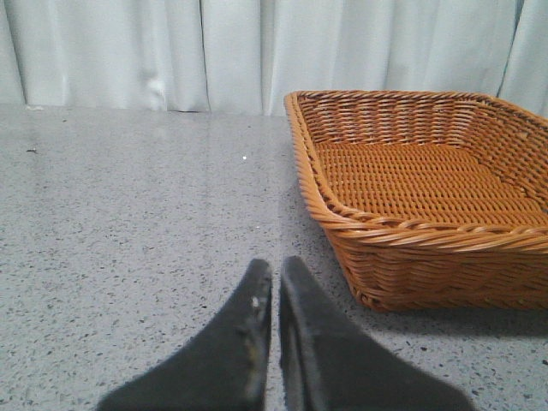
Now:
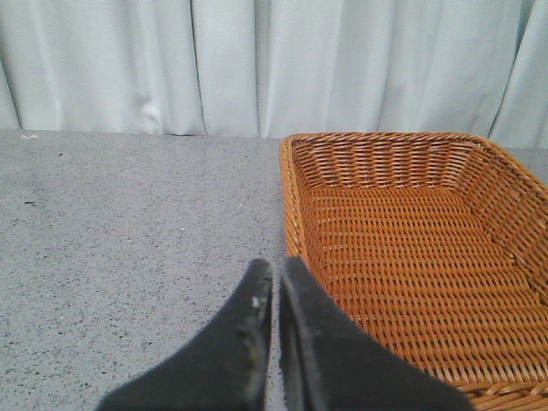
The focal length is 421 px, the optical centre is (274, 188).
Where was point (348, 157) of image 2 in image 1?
[354, 115]
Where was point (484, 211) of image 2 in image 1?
[491, 158]
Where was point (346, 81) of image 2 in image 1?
[349, 56]
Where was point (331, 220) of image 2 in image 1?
[337, 165]
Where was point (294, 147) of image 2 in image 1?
[299, 102]
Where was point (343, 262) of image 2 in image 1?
[351, 193]
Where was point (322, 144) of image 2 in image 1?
[327, 100]
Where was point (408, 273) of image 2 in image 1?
[418, 202]
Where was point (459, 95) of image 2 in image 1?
[461, 69]
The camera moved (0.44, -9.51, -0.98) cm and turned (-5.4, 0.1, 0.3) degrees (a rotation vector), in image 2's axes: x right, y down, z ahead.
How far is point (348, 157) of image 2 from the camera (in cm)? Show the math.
In image 1: (354, 115)
Lens distortion: small
Without the rotation = (354, 115) rotated by (5.4, -0.1, -0.3) degrees = (354, 73)
Parallax in y = 73 − 157 = -84 px
Pixels from centre = 73 − 188 = -115 px
Depth = (focal length × move down − pixels from centre × move ahead) ÷ parallax = (421 × (-9.51) − (-115) × (-0.98)) ÷ (-84) = (-4003.71 − 112.7) ÷ (-84) = -4116.41 ÷ (-84) = 49.0 cm
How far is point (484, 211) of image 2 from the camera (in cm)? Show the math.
In image 1: (491, 158)
Lens distortion: small
Without the rotation = (491, 158) rotated by (5.4, -0.1, -0.3) degrees = (492, 117)
Parallax in y = 117 − 211 = -94 px
Pixels from centre = 117 − 188 = -71 px
Depth = (focal length × move down − pixels from centre × move ahead) ÷ parallax = (421 × (-9.51) − (-71) × (-0.98)) ÷ (-94) = (-4003.71 − 69.58) ÷ (-94) = -4073.29 ÷ (-94) = 43.3 cm
